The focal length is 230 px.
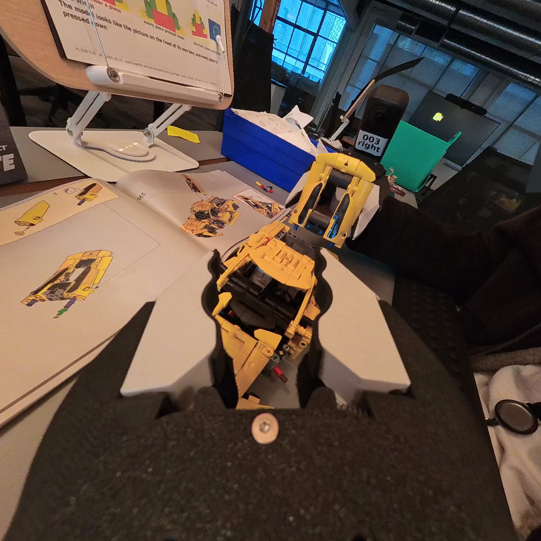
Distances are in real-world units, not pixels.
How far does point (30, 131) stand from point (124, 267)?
34.5 centimetres

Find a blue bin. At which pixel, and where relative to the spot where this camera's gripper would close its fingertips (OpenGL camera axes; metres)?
(263, 152), offset (-0.017, 0.270, -0.393)

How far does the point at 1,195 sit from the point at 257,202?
35.0cm

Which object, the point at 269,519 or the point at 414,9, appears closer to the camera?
the point at 269,519

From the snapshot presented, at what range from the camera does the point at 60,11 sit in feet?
0.71

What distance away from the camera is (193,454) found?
4.6 cm

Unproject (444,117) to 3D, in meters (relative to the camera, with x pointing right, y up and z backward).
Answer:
(3.735, 3.299, -4.880)

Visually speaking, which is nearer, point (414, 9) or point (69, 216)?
point (69, 216)

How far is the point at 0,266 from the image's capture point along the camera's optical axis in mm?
190

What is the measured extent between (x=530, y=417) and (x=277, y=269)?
11.58 inches

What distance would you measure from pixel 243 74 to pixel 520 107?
265.99 inches

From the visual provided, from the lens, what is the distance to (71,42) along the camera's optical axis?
22.5 cm

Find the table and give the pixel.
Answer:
(366, 275)

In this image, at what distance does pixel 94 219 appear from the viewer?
0.24m

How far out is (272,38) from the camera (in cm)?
132.7

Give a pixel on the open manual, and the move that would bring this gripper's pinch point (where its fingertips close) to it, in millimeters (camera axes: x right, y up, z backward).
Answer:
(88, 263), offset (-174, -8, -64)

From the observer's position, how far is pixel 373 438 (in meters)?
0.05

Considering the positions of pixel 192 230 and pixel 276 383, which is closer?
pixel 276 383

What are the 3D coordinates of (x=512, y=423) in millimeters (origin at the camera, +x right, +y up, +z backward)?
(249, -158, -234)

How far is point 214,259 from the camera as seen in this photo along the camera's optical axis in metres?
0.12
